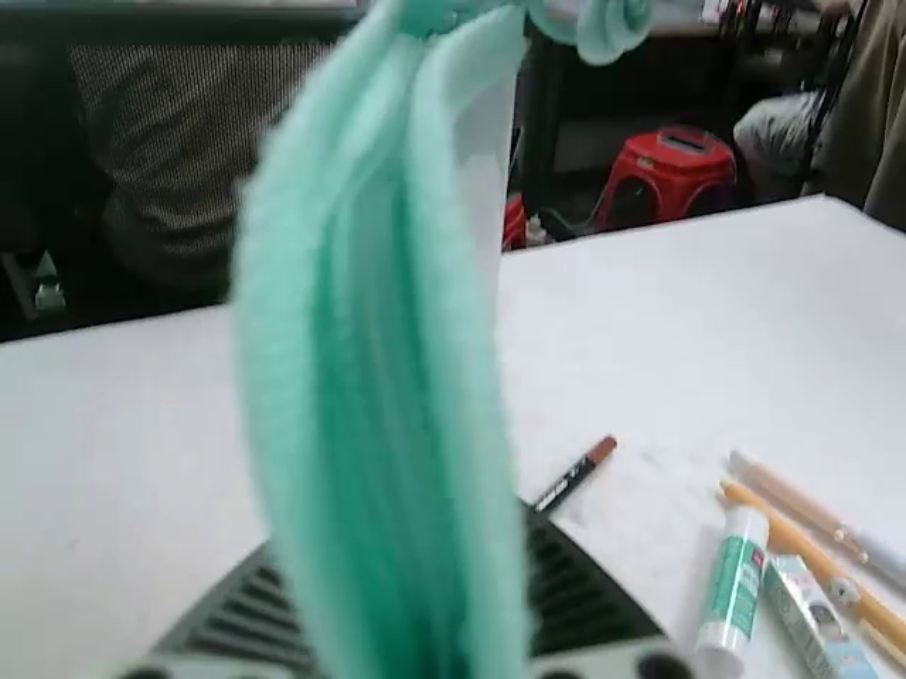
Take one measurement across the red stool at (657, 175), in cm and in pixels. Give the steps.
Physical size: about 29.2 cm
Edge pixels: (607, 184), (734, 163)
Apparent size = sqrt((734 - 607)^2 + (184 - 163)^2) = 129 px
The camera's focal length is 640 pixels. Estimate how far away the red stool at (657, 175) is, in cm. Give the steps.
Depth = focal length * physical size / apparent size = 640 * 29.2 / 129 = 144.9 cm
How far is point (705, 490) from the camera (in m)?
0.341
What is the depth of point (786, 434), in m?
0.378
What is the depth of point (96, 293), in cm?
71.5
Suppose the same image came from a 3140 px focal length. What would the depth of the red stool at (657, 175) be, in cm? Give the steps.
Depth = focal length * physical size / apparent size = 3140 * 29.2 / 129 = 710.8 cm
